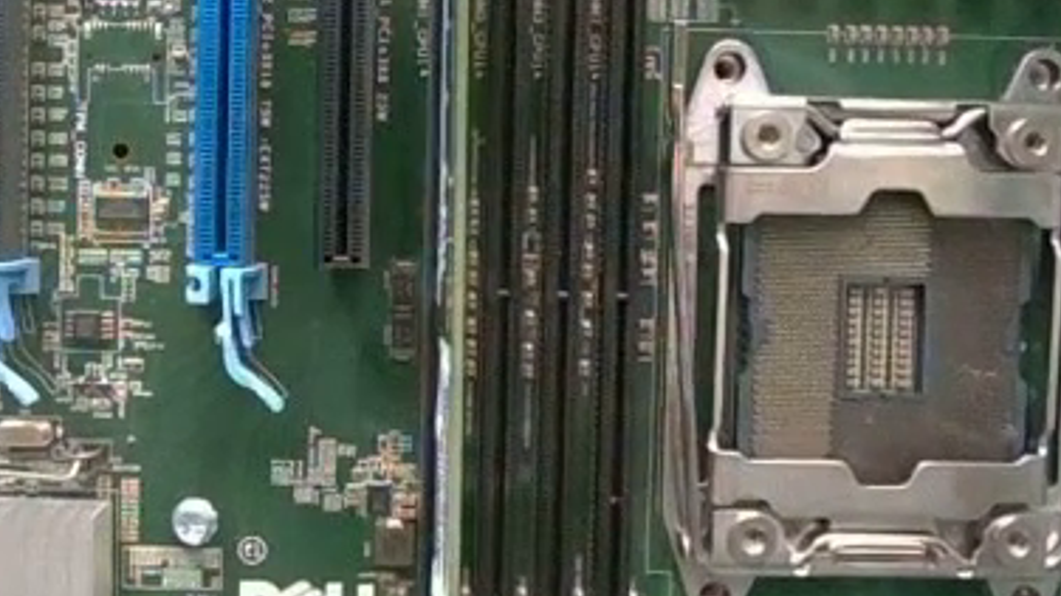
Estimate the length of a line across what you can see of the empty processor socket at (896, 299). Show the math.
True size: about 8.3 cm
Opposite edges: (889, 574), (902, 102)
Apparent size = sqrt((902 - 889)^2 + (574 - 102)^2) = 472 px
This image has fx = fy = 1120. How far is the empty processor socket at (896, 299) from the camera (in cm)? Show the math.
Distance = focal length * true size / apparent size = 1120 * 8.3 / 472 = 19.7 cm
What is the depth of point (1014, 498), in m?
0.19
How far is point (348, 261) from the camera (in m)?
0.19
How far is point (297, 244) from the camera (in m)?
0.20
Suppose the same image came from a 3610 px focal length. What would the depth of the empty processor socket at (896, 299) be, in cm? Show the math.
Distance = focal length * true size / apparent size = 3610 * 8.3 / 472 = 63.5 cm
